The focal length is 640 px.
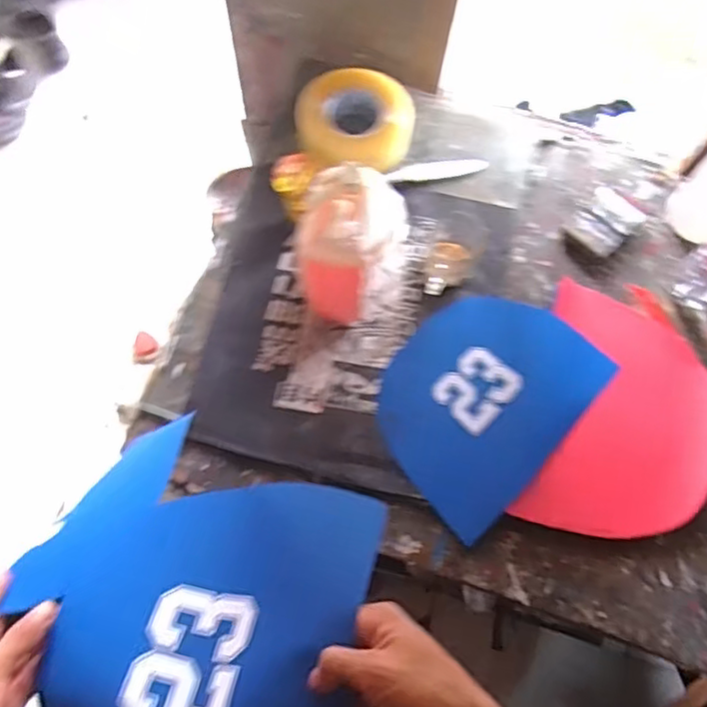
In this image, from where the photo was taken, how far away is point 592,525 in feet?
2.506

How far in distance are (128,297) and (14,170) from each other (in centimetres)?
47.8

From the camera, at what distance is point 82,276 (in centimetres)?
193.7

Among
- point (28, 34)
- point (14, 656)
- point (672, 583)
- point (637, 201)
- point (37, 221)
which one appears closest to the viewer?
point (14, 656)

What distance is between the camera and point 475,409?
80.7 cm

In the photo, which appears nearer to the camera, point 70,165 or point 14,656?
point 14,656

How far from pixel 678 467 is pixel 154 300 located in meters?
1.683

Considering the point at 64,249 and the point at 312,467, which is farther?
the point at 64,249

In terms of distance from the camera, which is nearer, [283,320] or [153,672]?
[153,672]

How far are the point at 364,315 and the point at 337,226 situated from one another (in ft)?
0.706

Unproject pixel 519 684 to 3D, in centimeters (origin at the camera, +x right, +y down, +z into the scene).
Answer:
(33.1, 66.0, 128.1)

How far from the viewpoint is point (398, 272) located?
868mm

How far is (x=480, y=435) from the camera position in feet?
2.612

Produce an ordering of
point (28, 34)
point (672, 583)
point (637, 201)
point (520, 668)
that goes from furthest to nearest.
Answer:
1. point (28, 34)
2. point (520, 668)
3. point (637, 201)
4. point (672, 583)

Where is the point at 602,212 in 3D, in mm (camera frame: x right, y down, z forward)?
(345, -196, 890)

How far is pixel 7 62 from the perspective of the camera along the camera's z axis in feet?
5.370

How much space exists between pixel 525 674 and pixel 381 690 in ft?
3.427

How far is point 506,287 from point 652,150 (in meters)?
0.582

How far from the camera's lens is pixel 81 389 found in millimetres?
1977

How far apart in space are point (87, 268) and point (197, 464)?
4.477ft

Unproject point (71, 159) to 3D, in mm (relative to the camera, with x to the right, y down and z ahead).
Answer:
(-798, -549, 1817)

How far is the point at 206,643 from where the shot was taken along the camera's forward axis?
47.2cm

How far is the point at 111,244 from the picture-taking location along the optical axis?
1.967 m
